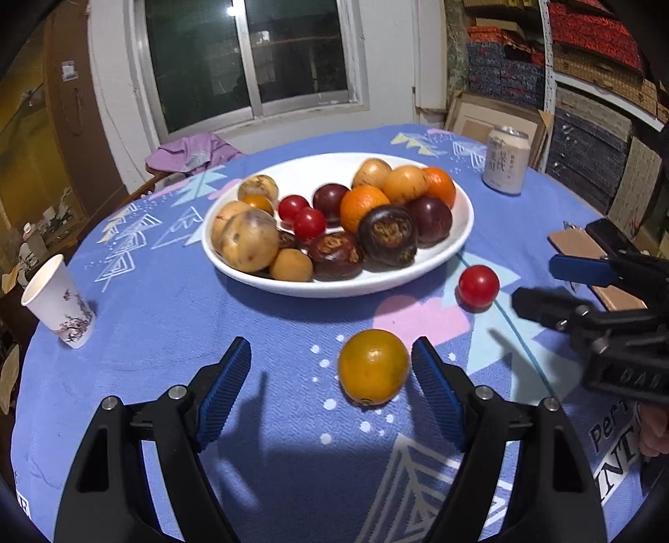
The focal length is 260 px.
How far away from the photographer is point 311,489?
0.10m

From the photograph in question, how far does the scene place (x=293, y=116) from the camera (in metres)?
1.13

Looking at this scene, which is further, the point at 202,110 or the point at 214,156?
the point at 202,110

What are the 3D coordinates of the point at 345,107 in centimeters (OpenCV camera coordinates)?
(8.3, -89.7, 116.4)

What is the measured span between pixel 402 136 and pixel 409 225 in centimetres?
40.9

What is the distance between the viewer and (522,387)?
0.11 metres

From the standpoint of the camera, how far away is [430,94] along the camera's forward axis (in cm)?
113.6

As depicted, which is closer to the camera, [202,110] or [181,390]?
[181,390]

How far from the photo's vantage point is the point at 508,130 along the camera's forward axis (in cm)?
24.3

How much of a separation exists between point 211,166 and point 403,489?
104.3 centimetres

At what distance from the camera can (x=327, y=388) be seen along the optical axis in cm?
13.8

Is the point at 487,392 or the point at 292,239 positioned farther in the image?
the point at 292,239

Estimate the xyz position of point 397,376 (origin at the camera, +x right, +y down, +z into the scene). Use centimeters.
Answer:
(3.2, 4.8, 11.2)

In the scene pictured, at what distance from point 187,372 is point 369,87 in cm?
146.0

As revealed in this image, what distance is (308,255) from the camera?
0.596 feet

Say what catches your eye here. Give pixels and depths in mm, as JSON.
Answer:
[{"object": "white plate", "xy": [460, 234], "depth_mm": 176}, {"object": "orange-yellow tomato", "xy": [373, 366], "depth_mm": 111}, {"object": "red tomato", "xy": [479, 287], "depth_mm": 149}]

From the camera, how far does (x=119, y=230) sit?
33.7cm

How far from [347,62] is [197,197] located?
1279mm
